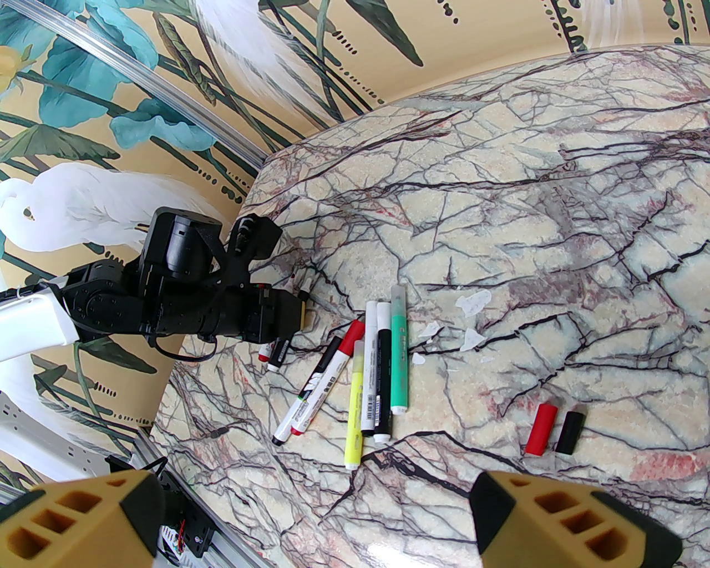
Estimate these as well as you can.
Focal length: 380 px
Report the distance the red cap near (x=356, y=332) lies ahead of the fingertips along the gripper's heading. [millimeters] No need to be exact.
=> That'd be 271 mm.
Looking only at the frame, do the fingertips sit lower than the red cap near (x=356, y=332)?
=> Yes.
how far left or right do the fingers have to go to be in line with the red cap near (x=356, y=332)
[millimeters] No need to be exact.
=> Close to 36 mm right.
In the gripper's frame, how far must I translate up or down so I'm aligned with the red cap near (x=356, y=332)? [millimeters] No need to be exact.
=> Move the gripper 138 mm down.
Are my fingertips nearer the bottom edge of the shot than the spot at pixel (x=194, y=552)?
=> No.
